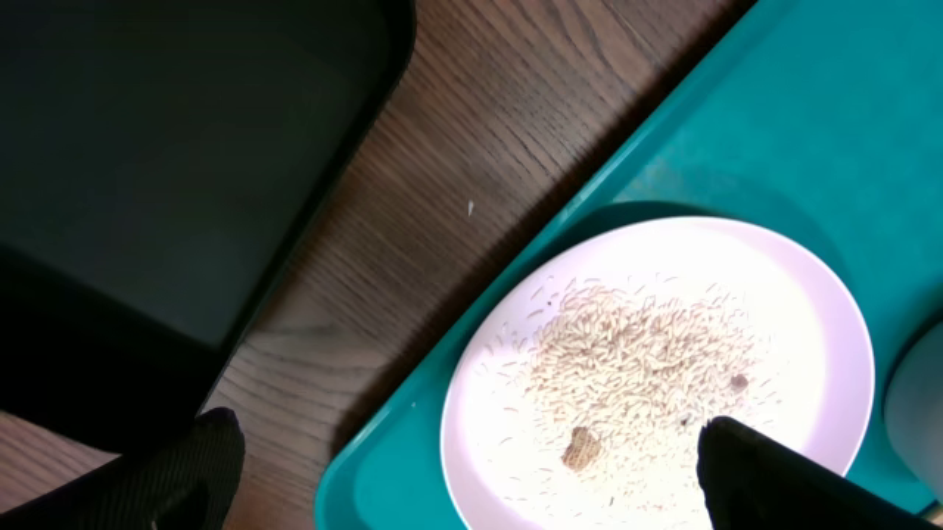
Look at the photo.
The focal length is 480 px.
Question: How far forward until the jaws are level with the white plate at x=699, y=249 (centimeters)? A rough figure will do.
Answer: 11 cm

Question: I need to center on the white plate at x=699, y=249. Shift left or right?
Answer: right

